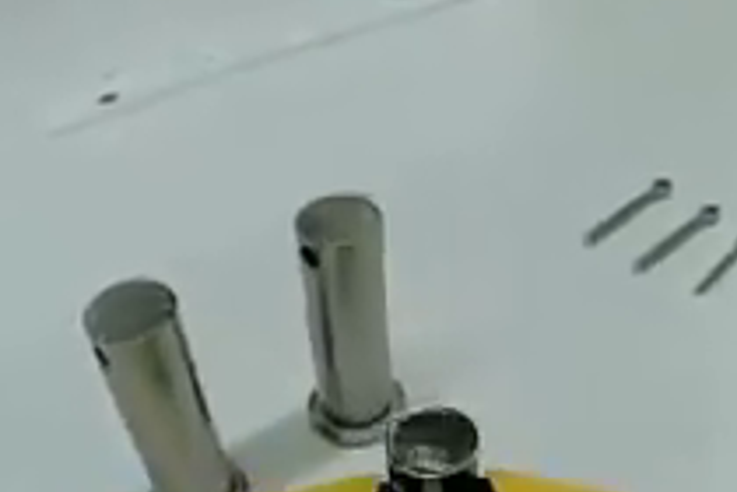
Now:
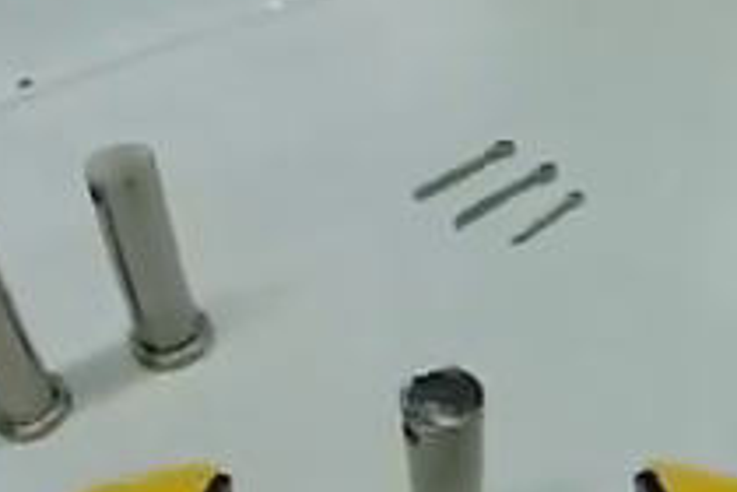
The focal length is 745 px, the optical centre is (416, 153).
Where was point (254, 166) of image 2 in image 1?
[399, 203]
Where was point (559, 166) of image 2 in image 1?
[722, 208]
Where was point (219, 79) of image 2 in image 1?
[332, 100]
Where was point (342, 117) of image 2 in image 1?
[480, 149]
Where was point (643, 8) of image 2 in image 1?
out of view
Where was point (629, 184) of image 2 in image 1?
out of view
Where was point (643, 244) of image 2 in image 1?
out of view
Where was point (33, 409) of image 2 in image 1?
out of view
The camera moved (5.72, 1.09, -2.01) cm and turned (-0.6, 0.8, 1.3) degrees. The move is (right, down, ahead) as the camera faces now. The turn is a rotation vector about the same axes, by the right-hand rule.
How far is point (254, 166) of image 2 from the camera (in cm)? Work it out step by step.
Match in image 1: (399, 203)
Lens distortion: small
Corrected for the turn = (399, 203) rotated by (0.6, -0.8, -1.3) degrees = (390, 196)
Parallax in x = 390 - 254 = 136 px
Pixels from centre = 390 - 416 = -26 px
Depth = (focal length * move right - pixels from centre * move ahead) / parallax = (745 * 5.72 - (-26) * (-2.01)) / 136 = (4261.4 - 52.26) / 136 = 4209.14 / 136 = 30.9 cm
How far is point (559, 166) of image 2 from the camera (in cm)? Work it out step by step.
Match in image 1: (722, 208)
Lens distortion: too large to triangulate
Estimated depth ~ 29.4 cm
